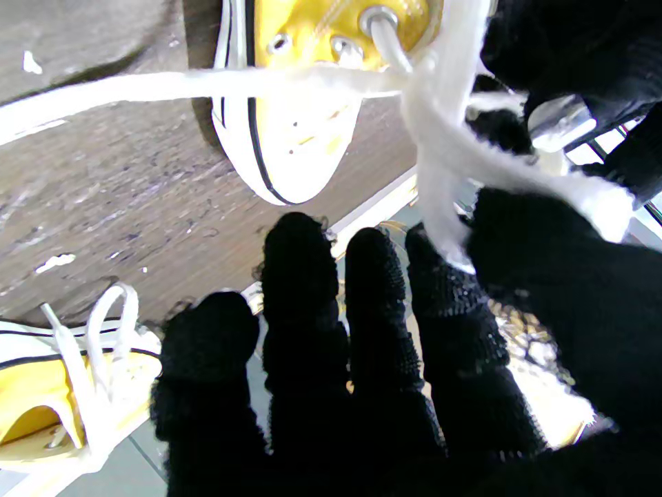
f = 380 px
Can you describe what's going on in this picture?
Two yellow and white shoes with white laces are on a scuffed brown surface. A hand with black, fabric-covered fingers reaches in from the bottom and right, close to a white lace that stretches across the top of the view. Part of the background on the right is very bright.

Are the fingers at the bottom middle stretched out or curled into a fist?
They are stretched out.

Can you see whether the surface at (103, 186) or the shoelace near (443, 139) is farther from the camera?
the surface at (103, 186)

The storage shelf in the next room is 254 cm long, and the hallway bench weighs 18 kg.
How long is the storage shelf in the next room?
The storage shelf is 254 cm long.

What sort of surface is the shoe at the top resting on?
It is resting on a worn brown surface that looks like wood.

